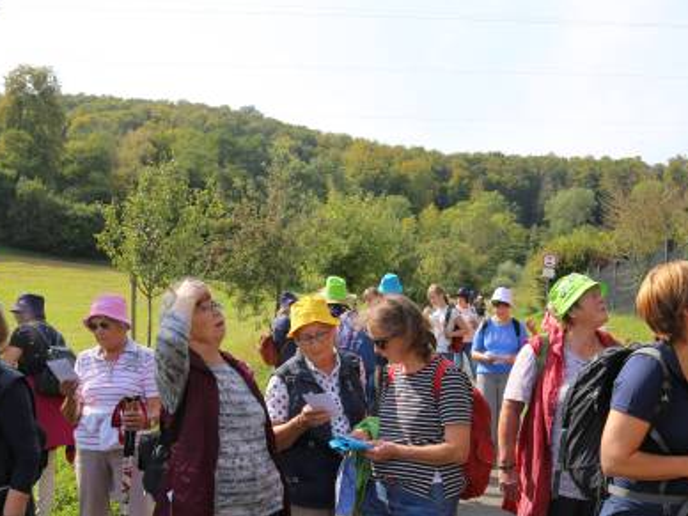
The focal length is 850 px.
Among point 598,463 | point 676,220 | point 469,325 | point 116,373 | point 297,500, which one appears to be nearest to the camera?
point 598,463

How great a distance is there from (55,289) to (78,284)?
4.27 meters

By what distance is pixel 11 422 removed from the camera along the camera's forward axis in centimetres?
380

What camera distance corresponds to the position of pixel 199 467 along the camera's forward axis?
341 centimetres

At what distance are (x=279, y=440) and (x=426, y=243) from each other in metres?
63.3

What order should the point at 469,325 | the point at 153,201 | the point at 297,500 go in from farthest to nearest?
the point at 153,201
the point at 469,325
the point at 297,500

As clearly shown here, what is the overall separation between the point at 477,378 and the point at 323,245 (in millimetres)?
17766

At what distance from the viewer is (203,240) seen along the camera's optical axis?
63.4 feet

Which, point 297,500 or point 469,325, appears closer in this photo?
point 297,500

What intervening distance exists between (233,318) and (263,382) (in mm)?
23877

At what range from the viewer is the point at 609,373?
10.0ft

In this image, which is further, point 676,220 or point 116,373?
point 676,220

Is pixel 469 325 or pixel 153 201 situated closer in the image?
pixel 469 325

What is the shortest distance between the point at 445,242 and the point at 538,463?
67203mm

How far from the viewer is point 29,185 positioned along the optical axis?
78.5m

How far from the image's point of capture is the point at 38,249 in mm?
78505

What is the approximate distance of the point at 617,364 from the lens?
3.05 meters

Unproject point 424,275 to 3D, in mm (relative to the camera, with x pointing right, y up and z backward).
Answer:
(4773, -1053, -50094)

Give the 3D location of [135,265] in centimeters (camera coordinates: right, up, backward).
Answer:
(-421, -15, -1765)

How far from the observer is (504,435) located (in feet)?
15.0

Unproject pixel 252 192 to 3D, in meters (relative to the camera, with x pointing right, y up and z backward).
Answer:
(-2.38, 1.71, -22.64)

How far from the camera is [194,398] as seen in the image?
347 cm

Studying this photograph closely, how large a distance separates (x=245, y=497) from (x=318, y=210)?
72.0 feet
